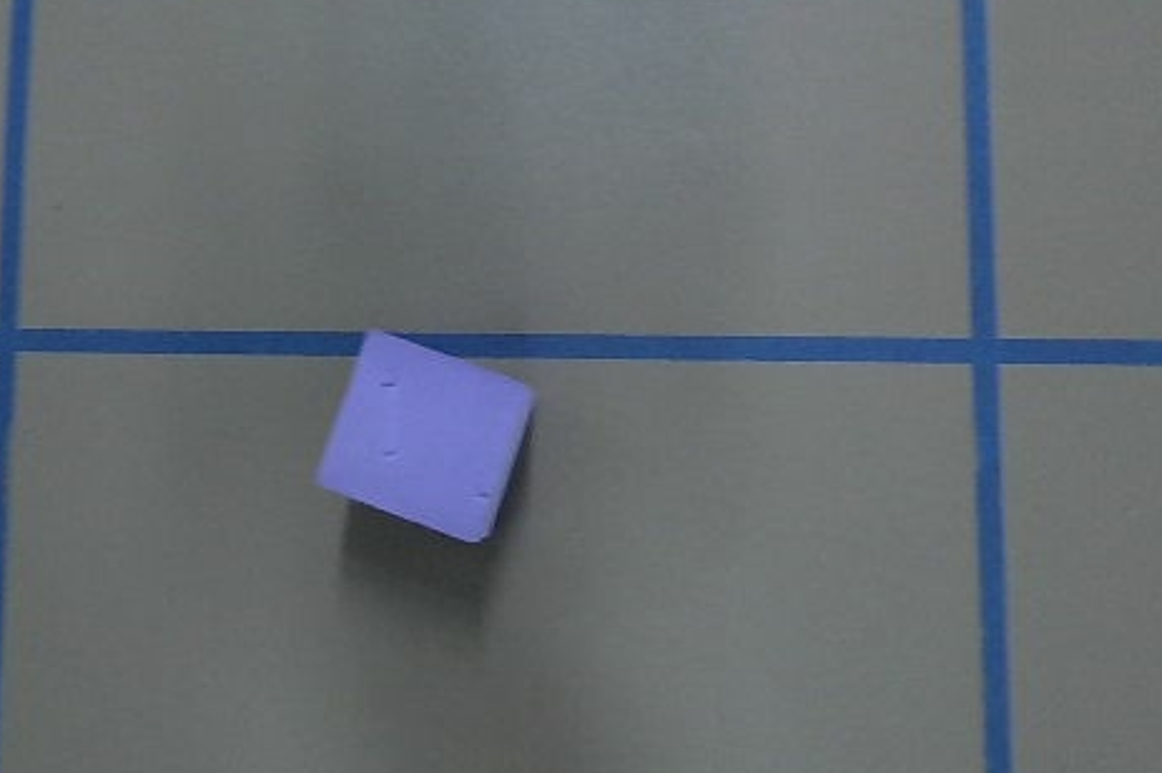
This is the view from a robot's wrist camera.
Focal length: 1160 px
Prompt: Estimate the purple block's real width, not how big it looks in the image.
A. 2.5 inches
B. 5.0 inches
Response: A.

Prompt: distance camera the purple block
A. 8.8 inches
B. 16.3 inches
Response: B.

